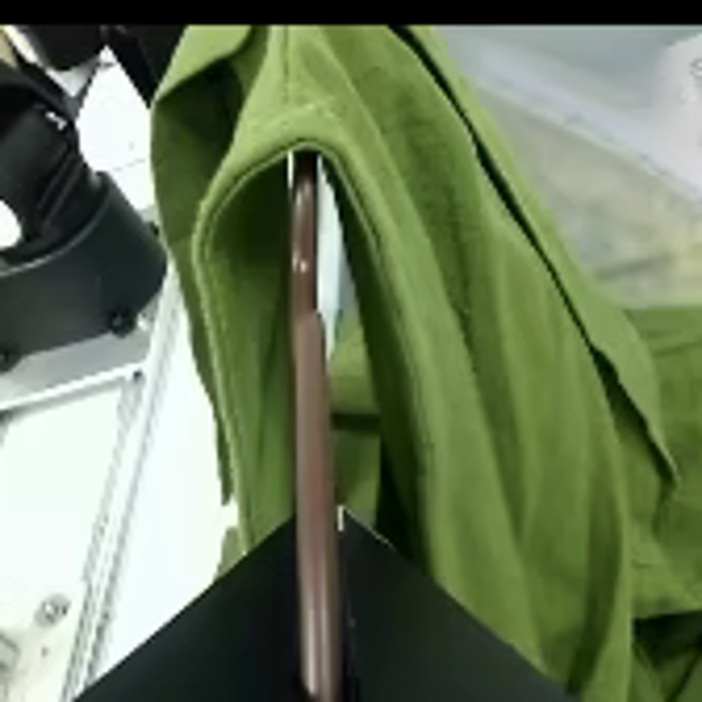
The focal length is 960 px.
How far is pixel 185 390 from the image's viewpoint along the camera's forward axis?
2.097 feet

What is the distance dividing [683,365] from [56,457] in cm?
42.4

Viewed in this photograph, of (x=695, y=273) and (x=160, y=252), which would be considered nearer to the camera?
(x=695, y=273)

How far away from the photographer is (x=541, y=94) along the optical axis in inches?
27.10

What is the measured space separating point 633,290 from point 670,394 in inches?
5.25

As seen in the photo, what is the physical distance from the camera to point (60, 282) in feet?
2.22

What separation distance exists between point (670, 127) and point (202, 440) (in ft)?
1.14

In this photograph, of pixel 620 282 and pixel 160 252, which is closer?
pixel 620 282

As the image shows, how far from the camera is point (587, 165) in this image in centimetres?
61.7

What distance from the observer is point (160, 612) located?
0.51m

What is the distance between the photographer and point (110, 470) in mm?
615

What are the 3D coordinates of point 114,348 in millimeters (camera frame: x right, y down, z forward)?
(-173, -2, 701)

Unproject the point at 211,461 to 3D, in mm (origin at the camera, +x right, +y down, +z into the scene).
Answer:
(-86, 68, 582)

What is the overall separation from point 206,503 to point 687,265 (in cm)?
29.9

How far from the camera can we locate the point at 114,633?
518mm

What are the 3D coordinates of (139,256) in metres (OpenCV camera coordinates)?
(-0.155, -0.069, 0.709)

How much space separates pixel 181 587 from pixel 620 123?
39.9 centimetres

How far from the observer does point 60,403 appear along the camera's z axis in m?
0.69

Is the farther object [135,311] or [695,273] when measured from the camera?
[135,311]

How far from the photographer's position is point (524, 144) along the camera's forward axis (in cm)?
65.5

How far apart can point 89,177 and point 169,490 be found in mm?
244
